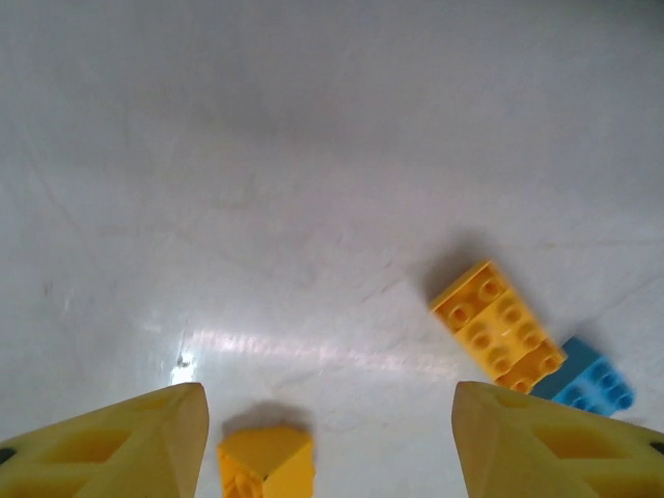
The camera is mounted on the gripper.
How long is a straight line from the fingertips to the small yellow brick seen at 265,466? approximately 3.8 in
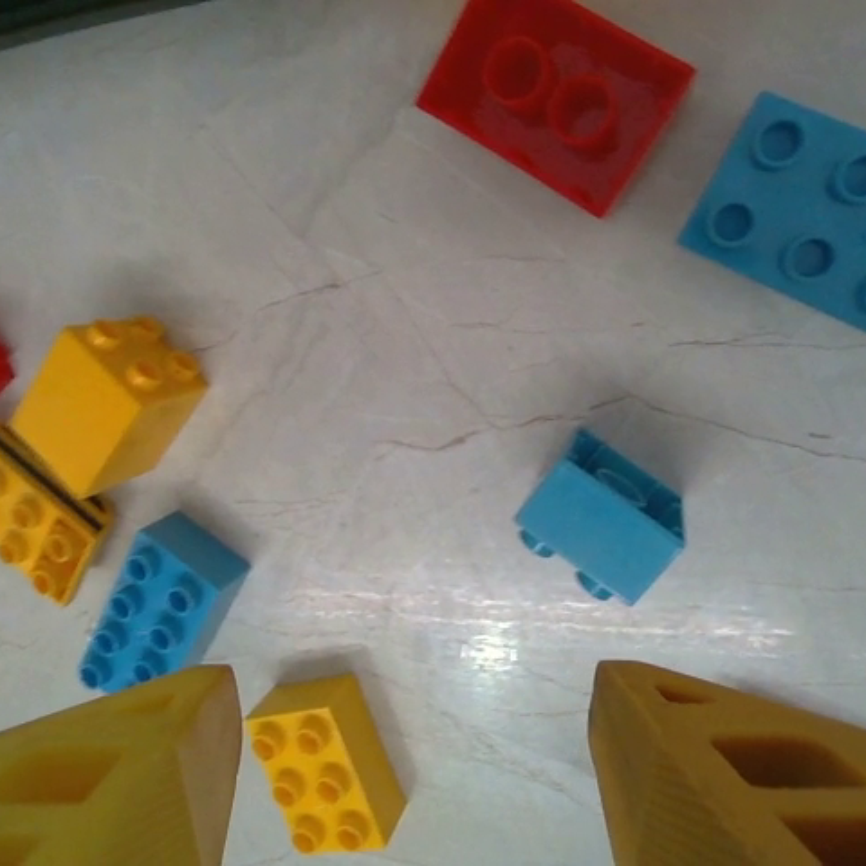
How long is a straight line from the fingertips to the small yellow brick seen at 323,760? approximately 5.2 in
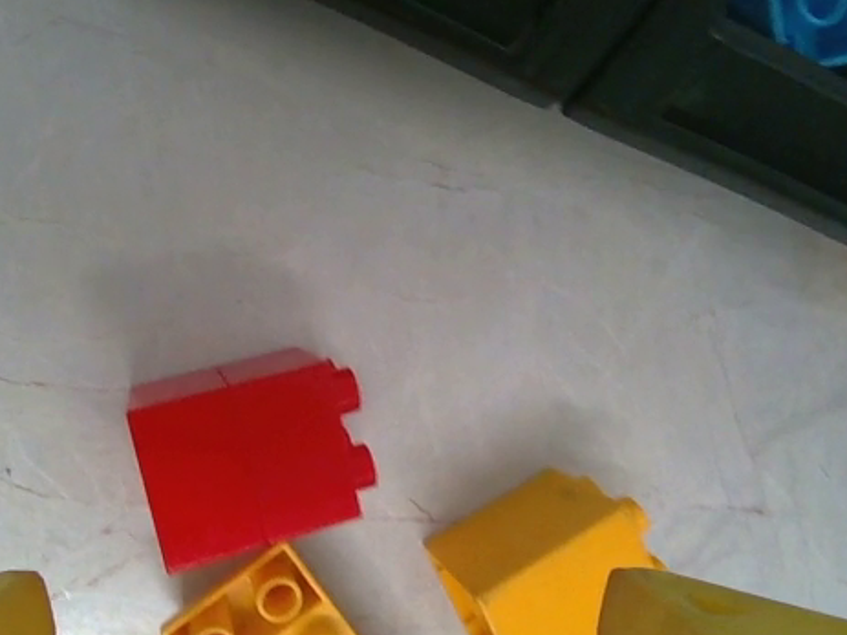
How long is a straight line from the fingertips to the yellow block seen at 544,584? approximately 2.9 in
